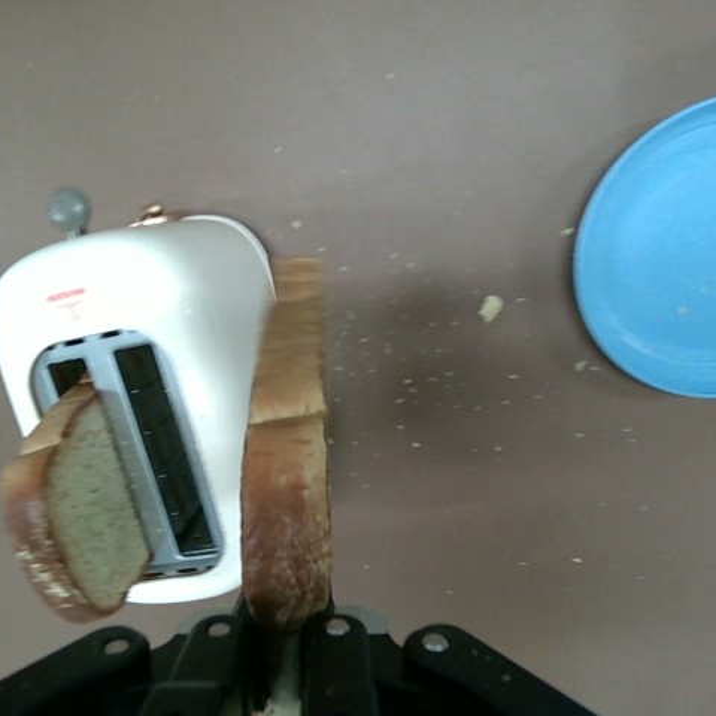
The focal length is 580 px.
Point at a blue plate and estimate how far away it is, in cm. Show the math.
Location: (703, 246)
Endpoints: (686, 109), (686, 396)
Apparent size = 396 - 109 = 287 px
True size ≈ 19.1 cm
Depth = focal length × true size / apparent size = 580 × 19.1 / 287 = 38.6 cm
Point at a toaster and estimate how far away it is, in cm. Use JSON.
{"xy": [129, 403], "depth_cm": 32.1}
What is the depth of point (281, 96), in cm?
41.2
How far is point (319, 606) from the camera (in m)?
0.124
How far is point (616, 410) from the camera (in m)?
0.439
